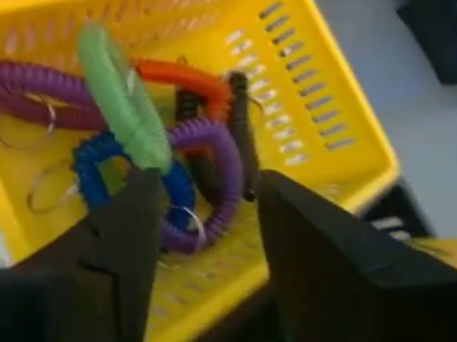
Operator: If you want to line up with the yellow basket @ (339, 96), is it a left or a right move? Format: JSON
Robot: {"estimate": "right"}
